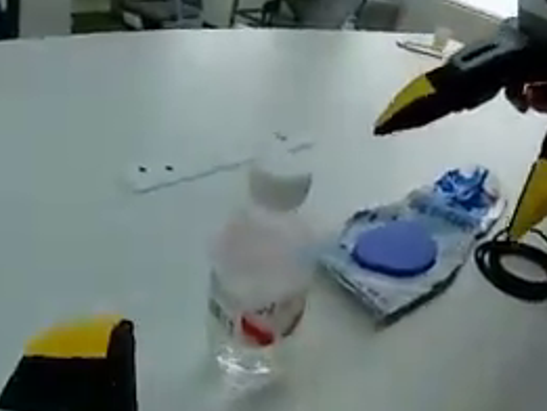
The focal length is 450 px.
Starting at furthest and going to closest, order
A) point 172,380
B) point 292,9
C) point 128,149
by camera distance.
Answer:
point 292,9
point 128,149
point 172,380

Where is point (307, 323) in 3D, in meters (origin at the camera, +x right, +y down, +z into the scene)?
(0.025, 0.101, 0.368)

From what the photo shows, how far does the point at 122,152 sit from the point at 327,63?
27.14 inches

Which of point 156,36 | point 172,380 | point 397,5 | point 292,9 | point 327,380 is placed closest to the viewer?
point 172,380

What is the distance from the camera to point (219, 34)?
1106 millimetres

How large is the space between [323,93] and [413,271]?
0.533 meters

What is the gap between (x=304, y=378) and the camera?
320 mm

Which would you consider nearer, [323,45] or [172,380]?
[172,380]

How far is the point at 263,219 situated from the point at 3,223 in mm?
312

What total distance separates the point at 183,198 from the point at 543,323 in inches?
16.15

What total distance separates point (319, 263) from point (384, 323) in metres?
0.085

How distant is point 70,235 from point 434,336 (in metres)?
0.350

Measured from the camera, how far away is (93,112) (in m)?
0.610

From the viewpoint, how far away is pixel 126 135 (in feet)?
1.888

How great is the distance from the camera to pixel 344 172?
1.968 feet

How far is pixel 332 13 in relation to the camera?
168.0cm

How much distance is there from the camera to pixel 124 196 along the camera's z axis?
467 mm

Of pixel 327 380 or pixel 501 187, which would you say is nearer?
pixel 327 380

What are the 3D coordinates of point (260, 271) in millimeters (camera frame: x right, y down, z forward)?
(-7, 36, 237)

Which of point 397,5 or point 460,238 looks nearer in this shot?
point 460,238

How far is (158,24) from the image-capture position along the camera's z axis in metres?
2.797

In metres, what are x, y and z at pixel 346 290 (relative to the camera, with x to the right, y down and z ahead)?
(0.067, 0.081, 0.409)

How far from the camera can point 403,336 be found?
367 mm
